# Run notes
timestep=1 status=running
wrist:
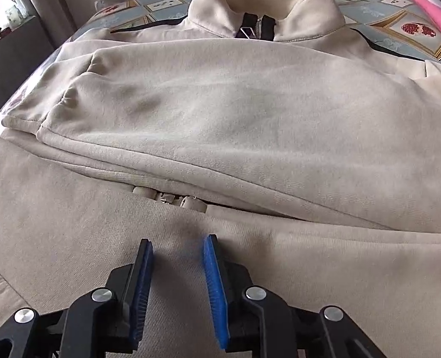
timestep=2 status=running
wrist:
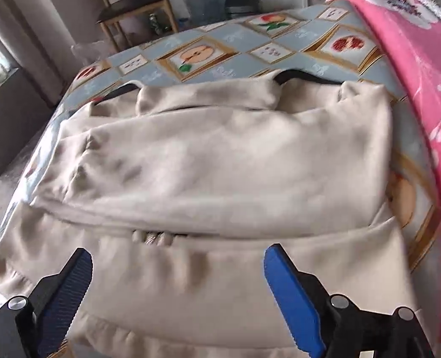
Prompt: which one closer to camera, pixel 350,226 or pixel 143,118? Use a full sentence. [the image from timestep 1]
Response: Looking at pixel 350,226 and pixel 143,118, the camera sits closer to pixel 350,226.

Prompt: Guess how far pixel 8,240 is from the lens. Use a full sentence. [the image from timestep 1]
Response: The estimated depth of pixel 8,240 from the camera is 12.9 centimeters.

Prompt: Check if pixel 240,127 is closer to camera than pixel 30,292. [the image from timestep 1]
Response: nope

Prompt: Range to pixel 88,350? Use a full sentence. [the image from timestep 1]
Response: From the lens, pixel 88,350 is about 4.9 centimeters away.

